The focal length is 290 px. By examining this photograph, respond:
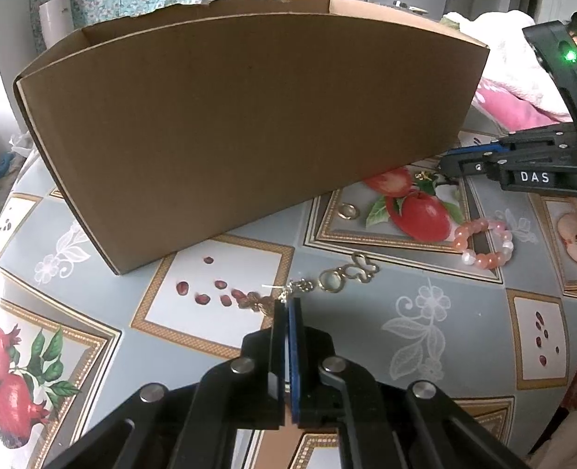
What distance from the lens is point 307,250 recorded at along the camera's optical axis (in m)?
0.156

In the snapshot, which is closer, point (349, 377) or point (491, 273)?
point (349, 377)

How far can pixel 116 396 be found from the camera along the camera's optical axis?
97 millimetres

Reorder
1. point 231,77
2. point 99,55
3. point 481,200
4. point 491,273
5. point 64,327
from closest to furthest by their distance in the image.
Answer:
point 99,55, point 231,77, point 64,327, point 491,273, point 481,200

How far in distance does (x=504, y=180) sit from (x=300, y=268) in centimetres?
13.9

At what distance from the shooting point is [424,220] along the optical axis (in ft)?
0.579

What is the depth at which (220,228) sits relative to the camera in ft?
0.507

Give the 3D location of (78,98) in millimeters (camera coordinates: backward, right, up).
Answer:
(-67, -68, 45)

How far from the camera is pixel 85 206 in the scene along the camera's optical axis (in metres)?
0.098

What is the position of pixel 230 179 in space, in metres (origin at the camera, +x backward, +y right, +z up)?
(-0.132, -0.027, 0.026)

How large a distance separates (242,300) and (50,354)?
0.368 ft

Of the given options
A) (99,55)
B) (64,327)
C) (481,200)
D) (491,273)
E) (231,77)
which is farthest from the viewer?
(481,200)

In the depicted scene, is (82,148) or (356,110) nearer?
(82,148)

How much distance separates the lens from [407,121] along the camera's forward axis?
16.9cm

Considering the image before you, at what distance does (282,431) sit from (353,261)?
0.308ft

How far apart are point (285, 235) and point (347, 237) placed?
1.42 inches

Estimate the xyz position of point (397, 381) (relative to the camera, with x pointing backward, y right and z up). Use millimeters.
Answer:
(-112, 50, -66)

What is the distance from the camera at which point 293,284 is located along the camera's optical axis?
14.3 cm

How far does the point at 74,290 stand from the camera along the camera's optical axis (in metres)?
0.128

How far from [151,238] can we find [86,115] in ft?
0.237

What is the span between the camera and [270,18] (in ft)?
0.263

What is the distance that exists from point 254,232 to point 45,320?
5.39 inches

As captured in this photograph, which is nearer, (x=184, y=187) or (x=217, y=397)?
(x=217, y=397)
